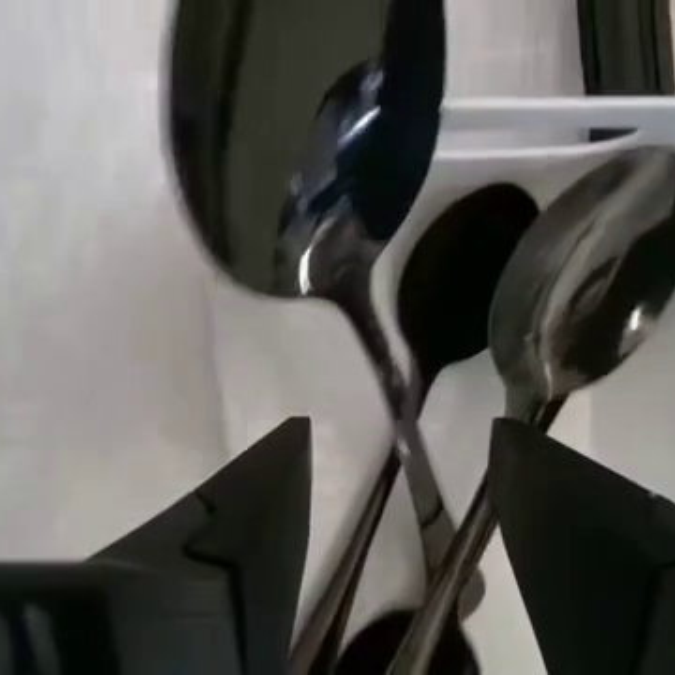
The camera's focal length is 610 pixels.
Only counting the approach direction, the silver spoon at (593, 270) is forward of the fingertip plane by 2.0 inches.
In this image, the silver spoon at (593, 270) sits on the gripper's right.
